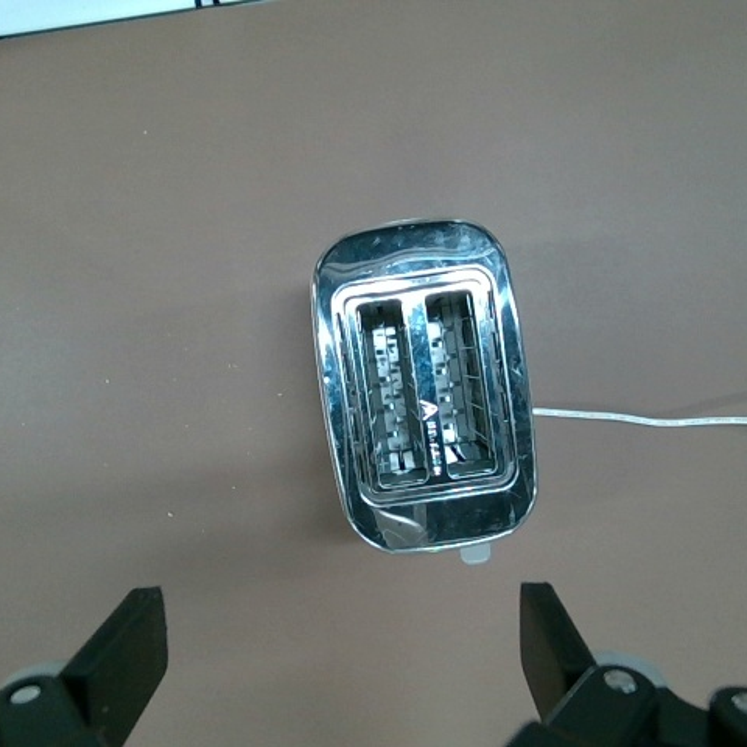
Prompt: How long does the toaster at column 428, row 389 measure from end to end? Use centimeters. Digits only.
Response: 24.7

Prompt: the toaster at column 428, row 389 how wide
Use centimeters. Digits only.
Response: 15.5

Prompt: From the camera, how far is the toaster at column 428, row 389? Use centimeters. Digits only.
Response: 44.8

